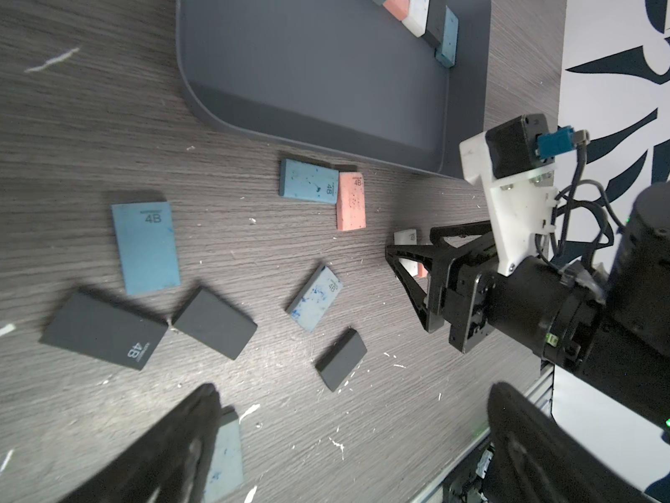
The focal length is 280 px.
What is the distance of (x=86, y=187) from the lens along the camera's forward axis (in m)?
0.14

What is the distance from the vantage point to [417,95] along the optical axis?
27.0 cm

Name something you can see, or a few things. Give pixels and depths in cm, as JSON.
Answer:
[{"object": "dark eraser", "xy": [342, 363], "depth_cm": 24.0}]

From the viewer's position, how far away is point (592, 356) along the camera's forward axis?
142 millimetres

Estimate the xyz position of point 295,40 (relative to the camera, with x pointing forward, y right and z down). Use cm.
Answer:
(19.2, -2.7, -13.8)

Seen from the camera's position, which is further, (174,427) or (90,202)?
(90,202)

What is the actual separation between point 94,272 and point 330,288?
0.466 ft

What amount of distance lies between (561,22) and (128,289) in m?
0.77

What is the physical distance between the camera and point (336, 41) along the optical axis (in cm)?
21.1

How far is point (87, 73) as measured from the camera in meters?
0.14

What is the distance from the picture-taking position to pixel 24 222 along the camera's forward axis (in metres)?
0.13

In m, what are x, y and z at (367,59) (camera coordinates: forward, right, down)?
(0.229, 0.028, -0.150)

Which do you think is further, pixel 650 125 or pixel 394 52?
pixel 650 125

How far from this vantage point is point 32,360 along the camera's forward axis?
14.0 cm

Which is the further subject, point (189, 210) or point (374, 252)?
point (374, 252)

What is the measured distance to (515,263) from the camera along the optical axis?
181mm

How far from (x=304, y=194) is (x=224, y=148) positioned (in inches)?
2.27

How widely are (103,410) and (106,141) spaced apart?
131mm
